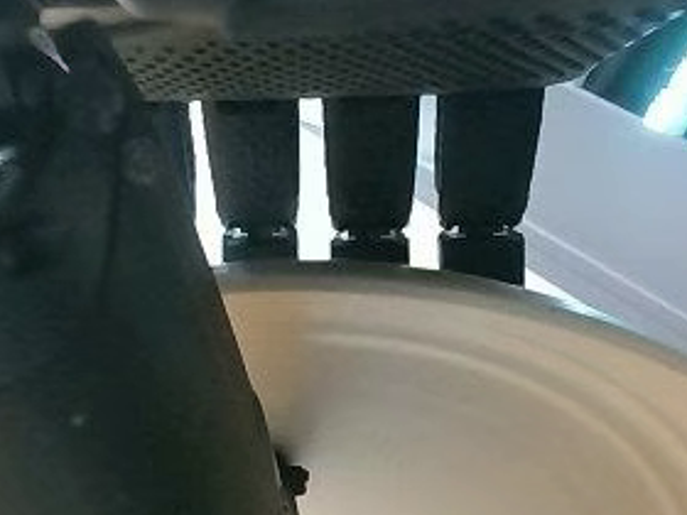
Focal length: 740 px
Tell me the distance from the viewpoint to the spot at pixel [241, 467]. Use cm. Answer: Maybe 7.1 centimetres.
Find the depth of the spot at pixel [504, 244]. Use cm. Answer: Roughly 13.6 centimetres.
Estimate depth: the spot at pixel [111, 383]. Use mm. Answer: About 57 millimetres.
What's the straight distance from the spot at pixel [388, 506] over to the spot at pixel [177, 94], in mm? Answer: About 87 millimetres apart.
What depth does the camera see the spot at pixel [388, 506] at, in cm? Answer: About 13.4 centimetres.
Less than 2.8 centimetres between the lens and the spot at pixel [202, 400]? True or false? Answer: false
